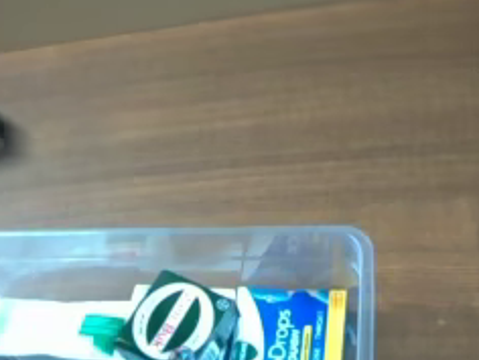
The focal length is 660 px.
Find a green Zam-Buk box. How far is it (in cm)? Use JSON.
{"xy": [179, 328], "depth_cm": 43.7}
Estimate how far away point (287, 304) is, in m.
0.47
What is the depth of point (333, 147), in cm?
60.5
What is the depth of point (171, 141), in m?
0.65
